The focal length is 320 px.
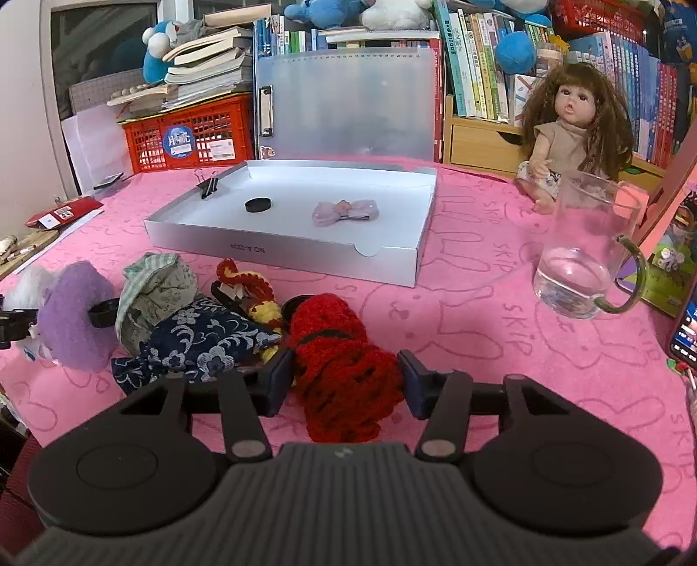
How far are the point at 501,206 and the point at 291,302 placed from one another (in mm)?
308

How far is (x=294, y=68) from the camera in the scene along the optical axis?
19.05 inches

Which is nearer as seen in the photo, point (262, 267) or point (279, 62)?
point (262, 267)

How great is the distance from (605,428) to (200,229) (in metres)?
0.32

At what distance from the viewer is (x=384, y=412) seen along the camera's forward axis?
120mm

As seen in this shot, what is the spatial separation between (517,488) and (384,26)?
2.080 feet

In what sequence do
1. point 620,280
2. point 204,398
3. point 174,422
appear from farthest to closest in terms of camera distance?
point 620,280
point 204,398
point 174,422

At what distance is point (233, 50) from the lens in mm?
468

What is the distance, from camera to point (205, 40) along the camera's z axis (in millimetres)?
453

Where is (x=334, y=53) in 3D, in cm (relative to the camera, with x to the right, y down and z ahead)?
(-1.8, -38.5, 46.0)

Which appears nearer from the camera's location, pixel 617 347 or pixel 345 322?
pixel 345 322

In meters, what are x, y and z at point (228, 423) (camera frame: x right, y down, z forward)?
(-0.026, 0.033, 0.064)

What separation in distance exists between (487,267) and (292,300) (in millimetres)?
174

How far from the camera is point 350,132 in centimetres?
52.7

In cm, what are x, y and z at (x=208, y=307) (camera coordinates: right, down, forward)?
(-8.8, 1.9, 19.5)

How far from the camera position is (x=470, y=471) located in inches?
1.94

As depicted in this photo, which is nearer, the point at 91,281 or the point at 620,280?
the point at 91,281

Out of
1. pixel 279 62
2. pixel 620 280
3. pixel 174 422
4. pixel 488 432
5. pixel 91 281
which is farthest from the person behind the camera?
pixel 279 62

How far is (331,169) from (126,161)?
595mm

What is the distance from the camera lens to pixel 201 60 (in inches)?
19.21

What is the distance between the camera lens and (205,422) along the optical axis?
0.16 metres

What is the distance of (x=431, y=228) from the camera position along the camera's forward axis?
334 millimetres

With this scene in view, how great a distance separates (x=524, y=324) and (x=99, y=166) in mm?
860
